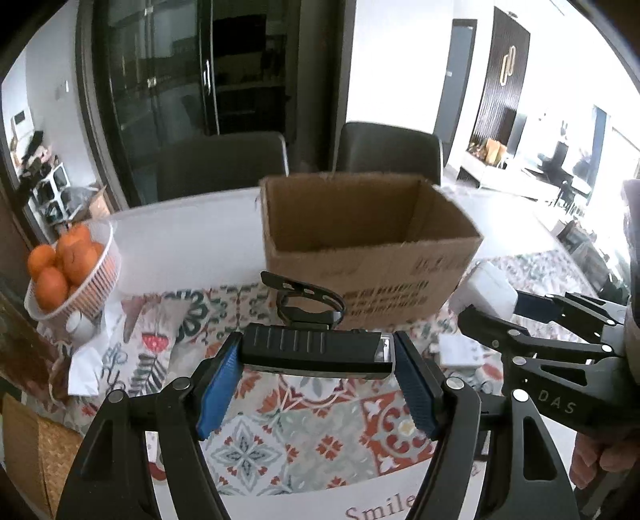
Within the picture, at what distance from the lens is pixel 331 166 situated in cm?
142.4

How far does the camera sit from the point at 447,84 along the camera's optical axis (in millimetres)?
2231

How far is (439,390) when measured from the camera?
0.069 meters

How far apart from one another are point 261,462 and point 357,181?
1.175ft

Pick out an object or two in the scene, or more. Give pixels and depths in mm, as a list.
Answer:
- black bike light (312,350): 102 mm

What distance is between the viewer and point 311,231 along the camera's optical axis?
353 mm

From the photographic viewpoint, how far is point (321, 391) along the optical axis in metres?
0.264

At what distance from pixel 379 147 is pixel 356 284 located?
651 millimetres

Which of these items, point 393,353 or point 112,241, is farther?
point 112,241

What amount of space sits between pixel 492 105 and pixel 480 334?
302.4cm

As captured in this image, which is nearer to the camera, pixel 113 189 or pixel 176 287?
pixel 176 287

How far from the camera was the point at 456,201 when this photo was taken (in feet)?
1.905

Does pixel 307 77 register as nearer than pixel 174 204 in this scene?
No

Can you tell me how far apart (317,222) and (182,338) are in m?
0.250

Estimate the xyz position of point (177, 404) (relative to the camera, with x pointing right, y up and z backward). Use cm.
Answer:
(-4.4, -4.2, -6.0)

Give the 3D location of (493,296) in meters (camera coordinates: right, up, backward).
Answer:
(0.116, -0.016, -0.131)

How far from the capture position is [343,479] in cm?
19.2

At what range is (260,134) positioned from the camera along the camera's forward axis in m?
0.539
